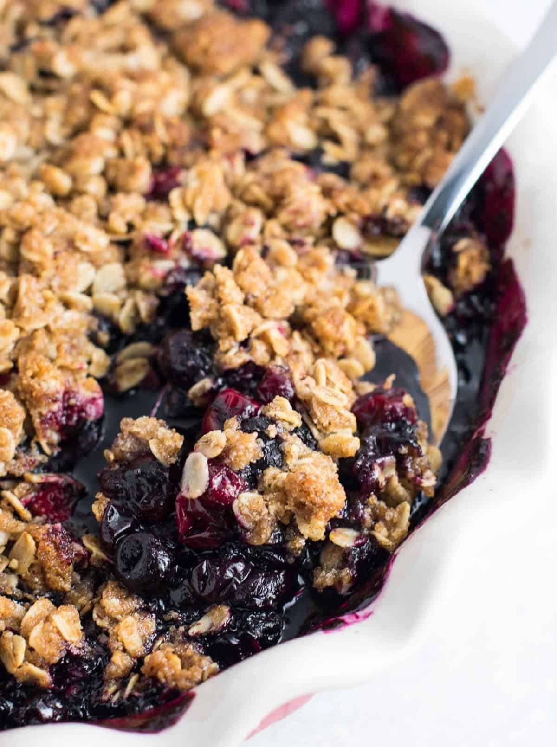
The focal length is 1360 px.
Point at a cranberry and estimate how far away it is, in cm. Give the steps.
Pixel: (210, 509)
Endpoints: (189, 547), (231, 470)
Size in pixels = √((231 − 189)² + (547 − 470)²) = 88 px
Physical size ≈ 1.7 cm
Distance = focal length × physical size / size in pixels = 1360 × 1.7 / 88 = 26.3 cm
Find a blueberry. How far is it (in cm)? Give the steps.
Pixel: (143, 563)
Endpoints: (131, 534), (155, 593)
Size in pixels = √((155 − 131)² + (593 − 534)²) = 64 px
Physical size ≈ 1.3 cm
Distance = focal length × physical size / size in pixels = 1360 × 1.3 / 64 = 27.6 cm
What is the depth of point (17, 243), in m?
0.31
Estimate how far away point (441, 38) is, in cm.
34.9
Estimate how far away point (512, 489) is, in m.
0.27
